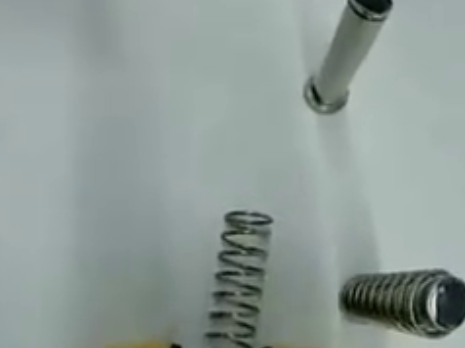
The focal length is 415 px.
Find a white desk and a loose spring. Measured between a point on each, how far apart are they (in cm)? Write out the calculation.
White desk: at (61, 141), depth: about 14.7 cm
Loose spring: at (239, 296), depth: about 13.0 cm
Gap across the image: about 8.3 cm
Depth gap = 14.7 - 13.0 = 1.7 cm
Distance = sqrt(gap across the image^2 + depth gap^2) = sqrt(8.3^2 + 1.7^2) = 8.5 cm
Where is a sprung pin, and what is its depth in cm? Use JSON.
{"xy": [405, 300], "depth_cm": 8.5}
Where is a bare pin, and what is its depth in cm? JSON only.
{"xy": [346, 47], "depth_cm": 11.1}
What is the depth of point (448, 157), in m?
0.142
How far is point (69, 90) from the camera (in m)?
0.153
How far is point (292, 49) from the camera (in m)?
0.156
